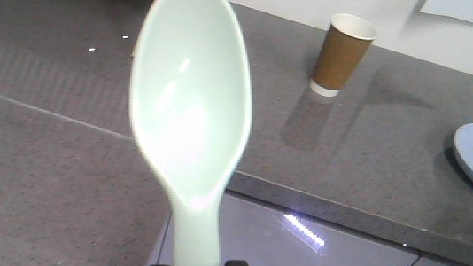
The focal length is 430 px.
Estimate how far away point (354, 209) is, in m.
0.659
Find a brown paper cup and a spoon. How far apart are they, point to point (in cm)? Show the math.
Brown paper cup: pixel (351, 35), depth ≈ 78.0 cm
Spoon: pixel (189, 83), depth ≈ 14.6 cm
Difference across the image ≈ 35.7 cm
Depth difference = 78.0 − 14.6 = 63.4 cm
Distance = √(difference across the image² + depth difference²) = √(35.7² + 63.4²) = 72.8 cm
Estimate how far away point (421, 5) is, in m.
1.011
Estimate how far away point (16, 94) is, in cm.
68.5
